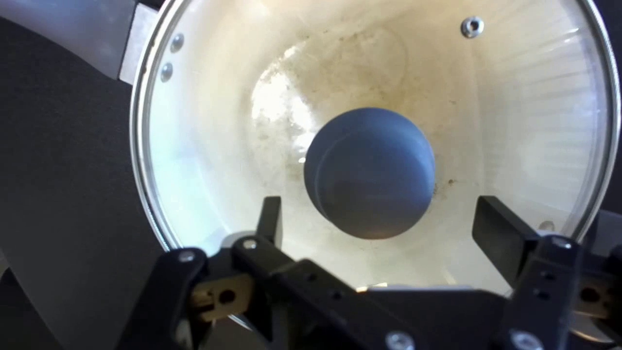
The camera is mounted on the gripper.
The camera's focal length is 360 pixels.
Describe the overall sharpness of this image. Slightly soft and grainy
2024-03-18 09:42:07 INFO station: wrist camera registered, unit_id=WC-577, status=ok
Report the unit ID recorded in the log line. The unit ID in the log line is WC-577.
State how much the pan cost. Can't tell from the photo
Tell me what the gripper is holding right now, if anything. Nothing visible between its jaws
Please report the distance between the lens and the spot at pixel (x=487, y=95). 242 millimetres
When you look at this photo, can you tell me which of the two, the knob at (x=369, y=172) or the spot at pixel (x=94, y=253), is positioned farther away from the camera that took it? the spot at pixel (x=94, y=253)
